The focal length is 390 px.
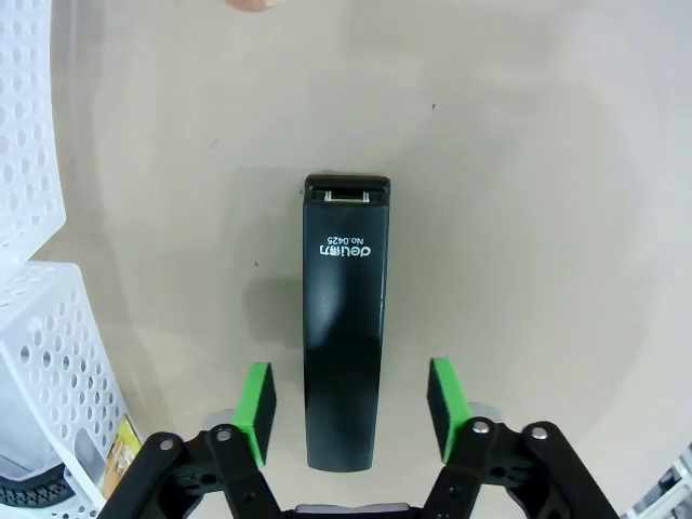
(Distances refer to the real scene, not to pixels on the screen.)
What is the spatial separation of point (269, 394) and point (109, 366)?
0.126 metres

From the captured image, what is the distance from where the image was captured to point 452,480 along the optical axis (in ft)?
0.265

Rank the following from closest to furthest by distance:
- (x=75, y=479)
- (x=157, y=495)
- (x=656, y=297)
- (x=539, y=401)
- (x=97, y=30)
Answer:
1. (x=157, y=495)
2. (x=97, y=30)
3. (x=75, y=479)
4. (x=656, y=297)
5. (x=539, y=401)

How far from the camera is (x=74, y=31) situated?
118mm

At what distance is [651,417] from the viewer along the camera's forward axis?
0.738ft

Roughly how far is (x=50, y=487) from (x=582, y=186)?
310mm

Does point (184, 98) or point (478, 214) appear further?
point (478, 214)

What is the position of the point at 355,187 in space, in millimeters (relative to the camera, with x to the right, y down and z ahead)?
(2, -27, 131)

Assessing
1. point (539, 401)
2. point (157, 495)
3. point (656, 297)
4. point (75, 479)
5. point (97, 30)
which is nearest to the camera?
point (157, 495)

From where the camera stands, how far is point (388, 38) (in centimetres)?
12.5

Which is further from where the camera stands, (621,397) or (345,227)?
(621,397)

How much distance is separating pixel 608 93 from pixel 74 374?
27.5 centimetres

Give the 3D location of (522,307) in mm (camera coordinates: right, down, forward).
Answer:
(85, 20, 177)

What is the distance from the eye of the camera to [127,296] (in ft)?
0.583

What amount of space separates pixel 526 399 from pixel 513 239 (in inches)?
4.21

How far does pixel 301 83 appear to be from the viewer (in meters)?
0.134

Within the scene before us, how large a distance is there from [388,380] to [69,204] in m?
0.184

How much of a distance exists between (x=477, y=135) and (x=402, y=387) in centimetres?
13.2

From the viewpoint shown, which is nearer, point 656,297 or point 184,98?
point 184,98

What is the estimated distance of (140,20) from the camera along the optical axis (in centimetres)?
11.9

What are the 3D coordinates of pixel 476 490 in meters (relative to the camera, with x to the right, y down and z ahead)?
(0.030, 0.052, 0.078)

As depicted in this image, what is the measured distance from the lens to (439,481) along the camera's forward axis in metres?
0.081

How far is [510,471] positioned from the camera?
92mm
